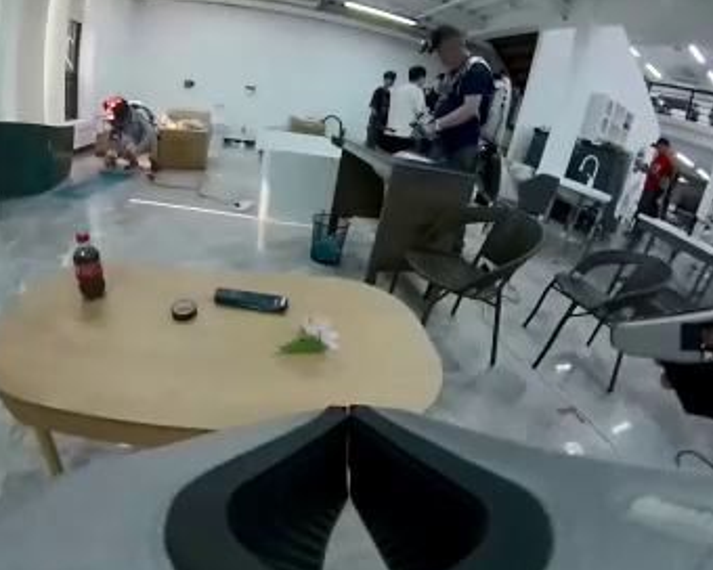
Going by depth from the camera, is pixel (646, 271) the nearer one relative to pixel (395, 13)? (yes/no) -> yes
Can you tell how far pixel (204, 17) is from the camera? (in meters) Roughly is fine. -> 3.6 meters
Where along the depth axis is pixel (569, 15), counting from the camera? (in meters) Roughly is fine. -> 2.6 meters
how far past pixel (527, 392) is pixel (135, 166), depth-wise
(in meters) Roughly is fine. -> 1.8 meters
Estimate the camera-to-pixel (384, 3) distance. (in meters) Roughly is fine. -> 3.8 meters
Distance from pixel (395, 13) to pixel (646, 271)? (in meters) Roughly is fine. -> 4.9 meters
